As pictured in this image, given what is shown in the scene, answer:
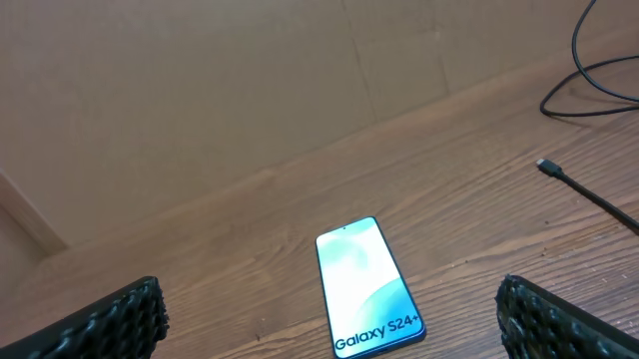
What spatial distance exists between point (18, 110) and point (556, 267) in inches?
30.38

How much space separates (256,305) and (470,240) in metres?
0.225

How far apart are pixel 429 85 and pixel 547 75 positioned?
19.0 centimetres

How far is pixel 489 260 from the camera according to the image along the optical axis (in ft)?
0.928

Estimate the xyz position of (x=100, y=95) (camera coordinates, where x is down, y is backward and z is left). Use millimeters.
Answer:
(-144, -544, 373)

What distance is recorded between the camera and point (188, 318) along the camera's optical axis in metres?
0.357

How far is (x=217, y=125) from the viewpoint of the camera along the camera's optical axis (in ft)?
1.935

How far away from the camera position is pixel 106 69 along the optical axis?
52.9cm

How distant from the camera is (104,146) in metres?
0.579

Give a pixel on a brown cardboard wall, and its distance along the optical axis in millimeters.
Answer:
[200,90], 562 millimeters

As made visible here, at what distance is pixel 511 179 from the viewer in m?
0.360

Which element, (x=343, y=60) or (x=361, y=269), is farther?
(x=343, y=60)

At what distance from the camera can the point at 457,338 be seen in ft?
0.780

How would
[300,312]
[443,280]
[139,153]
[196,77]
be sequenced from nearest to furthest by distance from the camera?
[443,280]
[300,312]
[196,77]
[139,153]

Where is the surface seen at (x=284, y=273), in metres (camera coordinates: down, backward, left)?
(0.105, -0.363, 0.041)

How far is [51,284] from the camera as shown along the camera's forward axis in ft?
1.778

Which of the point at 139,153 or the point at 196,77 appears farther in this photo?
the point at 139,153

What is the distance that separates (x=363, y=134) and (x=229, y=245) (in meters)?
0.313
